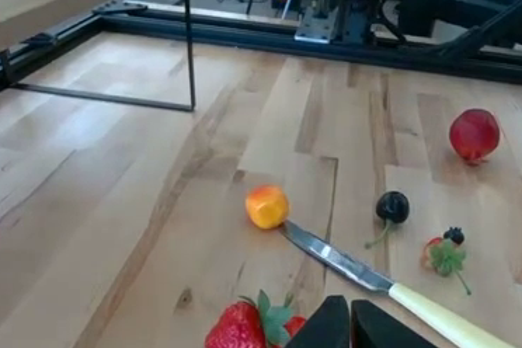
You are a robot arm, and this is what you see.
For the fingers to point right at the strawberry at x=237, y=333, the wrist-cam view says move down.
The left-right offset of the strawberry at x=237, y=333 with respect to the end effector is 0.047 metres to the left.
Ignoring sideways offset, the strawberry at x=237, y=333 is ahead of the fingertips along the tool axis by 0.107 metres.
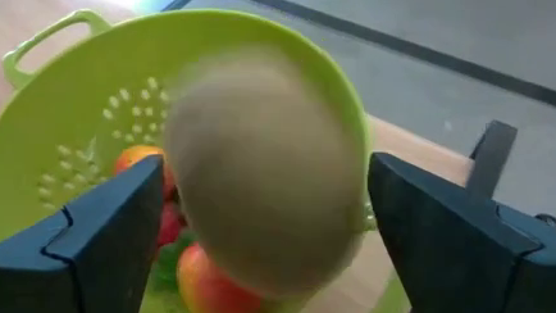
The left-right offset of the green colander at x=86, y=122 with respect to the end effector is 0.085 metres to the left.
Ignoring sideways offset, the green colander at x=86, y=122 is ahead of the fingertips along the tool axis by 0.094 metres.
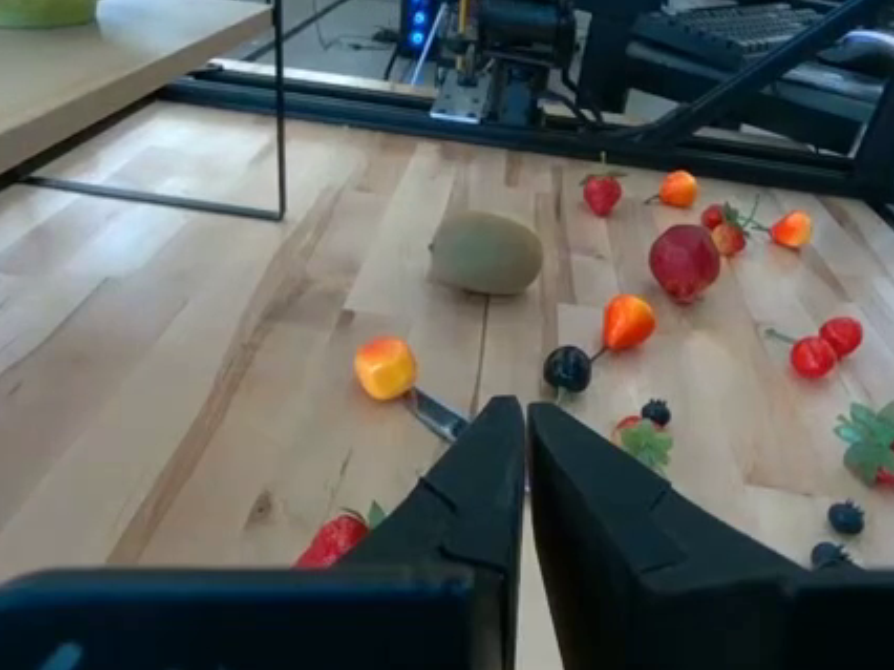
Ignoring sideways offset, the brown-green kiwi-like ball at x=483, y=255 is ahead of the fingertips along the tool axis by 0.312 metres.
